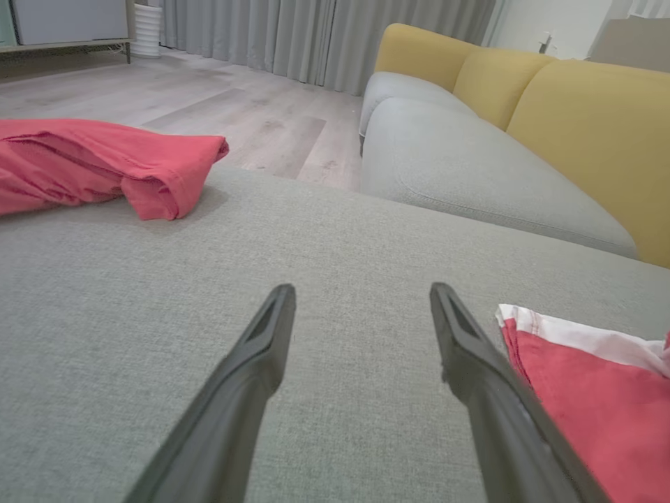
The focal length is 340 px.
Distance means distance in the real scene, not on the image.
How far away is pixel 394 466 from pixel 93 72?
279.2cm

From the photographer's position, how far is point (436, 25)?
318.8 centimetres

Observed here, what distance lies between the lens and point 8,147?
0.949ft

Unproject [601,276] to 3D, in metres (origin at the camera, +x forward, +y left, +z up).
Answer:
(0.370, -0.313, -0.029)

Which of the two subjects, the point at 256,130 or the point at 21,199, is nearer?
the point at 21,199

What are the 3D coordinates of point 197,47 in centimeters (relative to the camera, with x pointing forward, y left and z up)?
(352.2, 135.9, 202.7)

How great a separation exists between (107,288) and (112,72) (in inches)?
106.18

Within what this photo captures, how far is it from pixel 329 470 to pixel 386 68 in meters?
2.944

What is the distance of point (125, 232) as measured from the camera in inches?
11.35

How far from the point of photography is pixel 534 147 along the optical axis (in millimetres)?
1271

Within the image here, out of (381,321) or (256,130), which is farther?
(256,130)

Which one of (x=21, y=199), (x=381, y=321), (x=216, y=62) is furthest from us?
(x=216, y=62)

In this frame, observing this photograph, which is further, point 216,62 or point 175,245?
point 216,62

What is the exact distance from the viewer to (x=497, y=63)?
1.827 meters

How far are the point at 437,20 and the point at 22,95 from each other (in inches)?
125.98

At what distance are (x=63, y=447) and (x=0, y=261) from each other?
0.523ft

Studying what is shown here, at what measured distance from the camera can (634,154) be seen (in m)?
0.781

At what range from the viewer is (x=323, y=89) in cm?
335.3

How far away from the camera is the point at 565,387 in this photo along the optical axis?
0.204 meters

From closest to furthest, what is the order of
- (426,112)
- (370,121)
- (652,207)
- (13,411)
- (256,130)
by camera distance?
1. (13,411)
2. (652,207)
3. (426,112)
4. (370,121)
5. (256,130)

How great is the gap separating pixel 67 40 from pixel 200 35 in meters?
1.749

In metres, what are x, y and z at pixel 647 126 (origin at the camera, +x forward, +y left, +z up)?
(0.761, -0.761, 0.307)

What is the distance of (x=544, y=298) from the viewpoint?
30.4 cm
